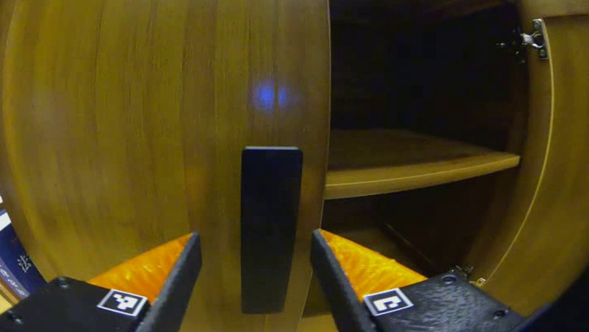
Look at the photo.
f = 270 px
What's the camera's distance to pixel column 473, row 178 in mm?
312

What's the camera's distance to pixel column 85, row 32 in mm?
100

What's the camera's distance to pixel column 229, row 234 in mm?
166

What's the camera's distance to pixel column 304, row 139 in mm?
153

